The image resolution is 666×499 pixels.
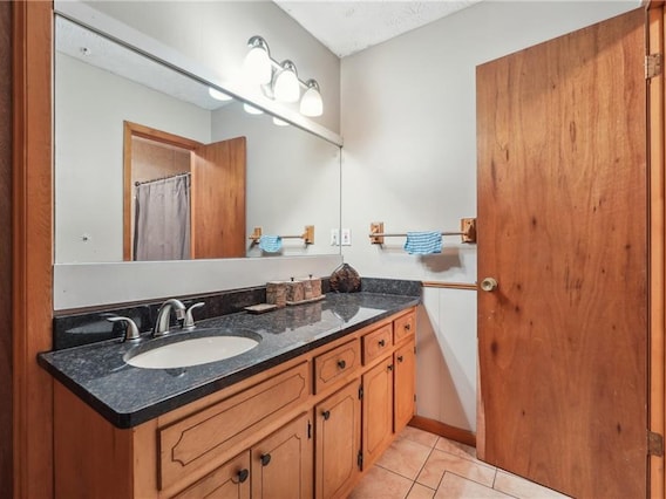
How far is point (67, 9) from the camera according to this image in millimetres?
962

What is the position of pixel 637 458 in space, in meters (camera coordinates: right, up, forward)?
(1.19, -0.82, 1.33)

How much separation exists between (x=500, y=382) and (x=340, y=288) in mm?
960

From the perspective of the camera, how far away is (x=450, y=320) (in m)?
1.87

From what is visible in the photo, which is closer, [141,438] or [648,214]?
[141,438]

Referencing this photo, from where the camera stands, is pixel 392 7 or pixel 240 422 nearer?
pixel 240 422

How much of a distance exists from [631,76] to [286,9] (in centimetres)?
163

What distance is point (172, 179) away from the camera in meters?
1.29

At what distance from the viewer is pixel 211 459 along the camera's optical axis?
743mm

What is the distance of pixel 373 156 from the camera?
2.12 meters

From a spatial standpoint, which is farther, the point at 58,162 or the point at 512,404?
the point at 512,404

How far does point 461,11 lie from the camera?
1.84 m

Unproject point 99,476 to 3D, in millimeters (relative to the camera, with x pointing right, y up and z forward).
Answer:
(-522, -505, 691)

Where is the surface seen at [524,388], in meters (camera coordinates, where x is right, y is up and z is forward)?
(0.89, -0.65, 1.56)

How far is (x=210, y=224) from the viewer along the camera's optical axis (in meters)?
1.44

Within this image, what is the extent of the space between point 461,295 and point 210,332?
4.41ft

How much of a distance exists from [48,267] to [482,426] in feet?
6.40

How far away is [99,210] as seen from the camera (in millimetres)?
1056

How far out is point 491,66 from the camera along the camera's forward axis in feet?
5.31

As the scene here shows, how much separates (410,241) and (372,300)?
40 cm

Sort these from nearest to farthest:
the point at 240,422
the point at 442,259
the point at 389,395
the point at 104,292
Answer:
the point at 240,422
the point at 104,292
the point at 389,395
the point at 442,259

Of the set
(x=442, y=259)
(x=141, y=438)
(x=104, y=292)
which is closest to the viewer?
(x=141, y=438)

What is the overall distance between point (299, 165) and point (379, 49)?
925 millimetres
